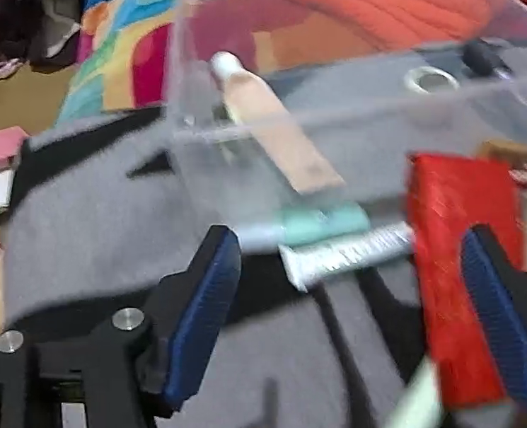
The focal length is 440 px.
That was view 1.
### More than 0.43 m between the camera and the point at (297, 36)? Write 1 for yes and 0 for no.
0

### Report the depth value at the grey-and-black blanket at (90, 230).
Approx. 0.250 m

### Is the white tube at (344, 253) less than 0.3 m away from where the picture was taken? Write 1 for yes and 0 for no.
1

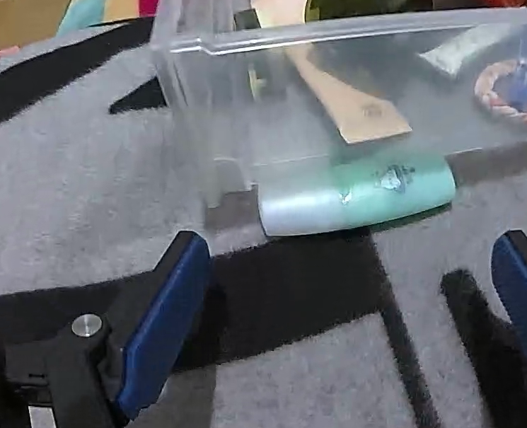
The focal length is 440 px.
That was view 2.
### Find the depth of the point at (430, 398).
Approx. 0.122 m

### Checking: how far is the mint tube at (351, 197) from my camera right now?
Approx. 0.146 m

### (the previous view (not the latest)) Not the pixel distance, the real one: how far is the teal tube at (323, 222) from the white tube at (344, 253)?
Approx. 0.021 m

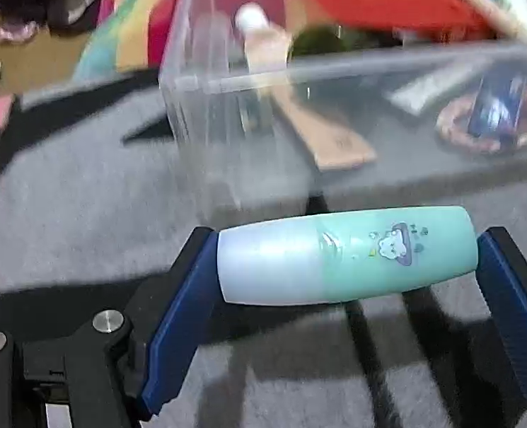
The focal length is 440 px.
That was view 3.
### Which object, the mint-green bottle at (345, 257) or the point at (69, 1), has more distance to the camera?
The point at (69, 1)

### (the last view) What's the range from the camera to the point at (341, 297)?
Approx. 0.114 m

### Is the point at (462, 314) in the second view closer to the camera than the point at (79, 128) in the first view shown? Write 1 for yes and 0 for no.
1

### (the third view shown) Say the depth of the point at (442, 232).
Approx. 0.111 m

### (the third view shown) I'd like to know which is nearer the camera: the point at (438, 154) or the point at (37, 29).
The point at (438, 154)

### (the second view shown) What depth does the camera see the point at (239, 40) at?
Approx. 0.103 m

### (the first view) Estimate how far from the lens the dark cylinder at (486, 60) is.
Approx. 0.289 m

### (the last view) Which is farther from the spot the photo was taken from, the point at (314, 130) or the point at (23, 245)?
The point at (23, 245)

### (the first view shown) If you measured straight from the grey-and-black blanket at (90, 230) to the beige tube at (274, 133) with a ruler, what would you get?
Approx. 0.133 m

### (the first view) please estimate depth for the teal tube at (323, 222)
Approx. 0.228 m

